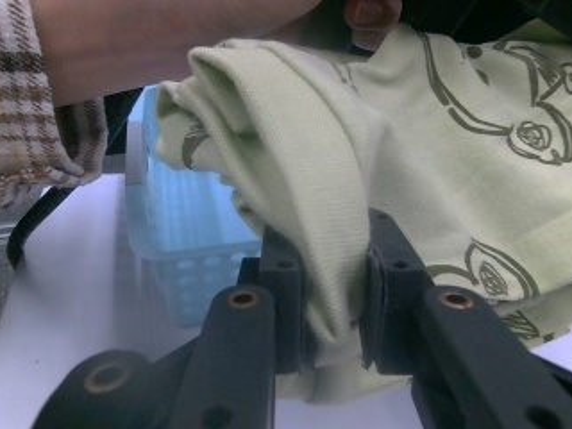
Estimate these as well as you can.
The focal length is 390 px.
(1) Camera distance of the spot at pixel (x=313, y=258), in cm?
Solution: 8.1 cm
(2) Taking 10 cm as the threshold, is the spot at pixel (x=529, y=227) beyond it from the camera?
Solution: Yes
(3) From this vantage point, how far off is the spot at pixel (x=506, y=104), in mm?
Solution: 164 mm
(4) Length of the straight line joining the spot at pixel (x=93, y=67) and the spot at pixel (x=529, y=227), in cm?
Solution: 18.6 cm
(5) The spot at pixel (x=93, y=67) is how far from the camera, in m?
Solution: 0.172 m
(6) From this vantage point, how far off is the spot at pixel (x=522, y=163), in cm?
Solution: 14.7 cm
